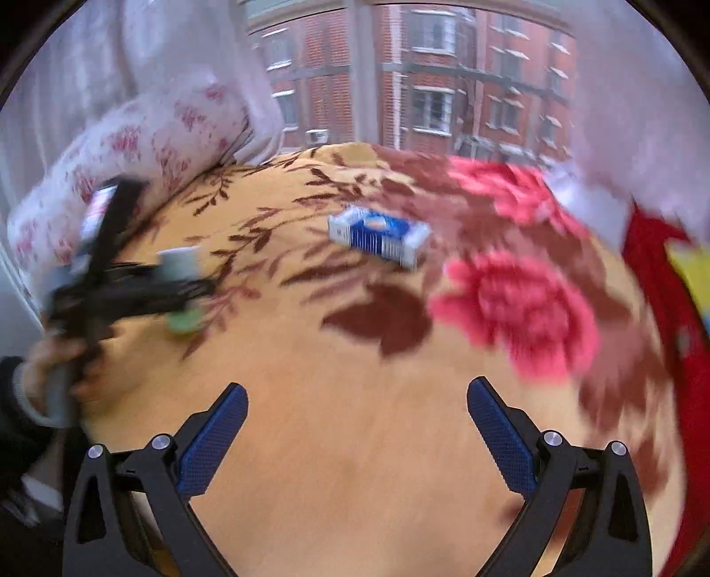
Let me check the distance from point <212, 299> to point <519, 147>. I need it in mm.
Looks like 699 millimeters.

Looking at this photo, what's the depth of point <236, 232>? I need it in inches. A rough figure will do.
It's roughly 15 inches from the lens.

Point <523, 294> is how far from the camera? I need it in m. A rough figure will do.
Estimated at 0.27 meters.

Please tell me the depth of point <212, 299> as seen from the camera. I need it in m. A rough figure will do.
Somewhere near 0.30 meters.

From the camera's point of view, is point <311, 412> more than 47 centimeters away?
no

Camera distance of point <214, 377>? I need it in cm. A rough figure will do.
It's about 21 centimeters away.

